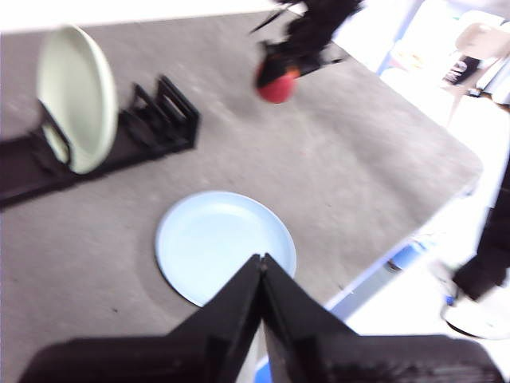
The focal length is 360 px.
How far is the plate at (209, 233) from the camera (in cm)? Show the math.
Physical size ≈ 20.1 cm
Edge pixels: (157, 263), (282, 222)
Apparent size = √((282 − 157)² + (263 − 222)²) = 132 px
Depth = focal length × physical size / apparent size = 360 × 20.1 / 132 = 54.8 cm
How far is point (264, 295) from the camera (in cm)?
10.9
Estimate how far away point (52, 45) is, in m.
0.518
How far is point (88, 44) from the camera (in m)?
0.450
